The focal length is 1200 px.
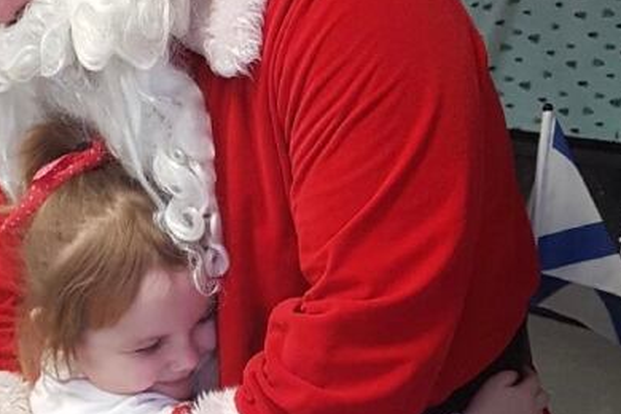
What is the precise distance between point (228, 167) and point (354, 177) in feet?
0.53

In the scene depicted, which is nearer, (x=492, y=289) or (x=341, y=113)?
(x=341, y=113)

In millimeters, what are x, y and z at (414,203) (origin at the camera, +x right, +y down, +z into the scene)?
(69, -3, 811)

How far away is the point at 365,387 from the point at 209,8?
12.1 inches

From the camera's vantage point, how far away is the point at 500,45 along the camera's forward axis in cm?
311

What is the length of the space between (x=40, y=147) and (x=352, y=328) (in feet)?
1.31

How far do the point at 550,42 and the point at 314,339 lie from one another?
2.35m

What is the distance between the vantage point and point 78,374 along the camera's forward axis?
3.48ft

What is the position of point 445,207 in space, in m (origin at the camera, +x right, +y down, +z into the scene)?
(0.09, 0.00, 0.82)

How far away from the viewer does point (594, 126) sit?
117 inches

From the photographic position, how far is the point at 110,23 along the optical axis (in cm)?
88

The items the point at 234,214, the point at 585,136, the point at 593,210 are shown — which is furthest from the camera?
the point at 585,136

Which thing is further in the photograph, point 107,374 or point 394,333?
point 107,374

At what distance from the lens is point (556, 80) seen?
3038 mm

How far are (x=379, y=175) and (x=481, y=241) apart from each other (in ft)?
0.59

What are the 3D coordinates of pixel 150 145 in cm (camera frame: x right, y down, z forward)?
(-13, -5, 94)

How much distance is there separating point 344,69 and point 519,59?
92.5 inches

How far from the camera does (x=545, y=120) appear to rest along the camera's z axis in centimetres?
114

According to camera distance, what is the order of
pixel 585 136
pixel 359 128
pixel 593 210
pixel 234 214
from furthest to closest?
pixel 585 136
pixel 593 210
pixel 234 214
pixel 359 128

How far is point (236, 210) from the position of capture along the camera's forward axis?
95 centimetres

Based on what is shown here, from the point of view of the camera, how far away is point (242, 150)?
935 mm

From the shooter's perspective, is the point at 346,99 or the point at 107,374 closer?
the point at 346,99

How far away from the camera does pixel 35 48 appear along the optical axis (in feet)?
3.07
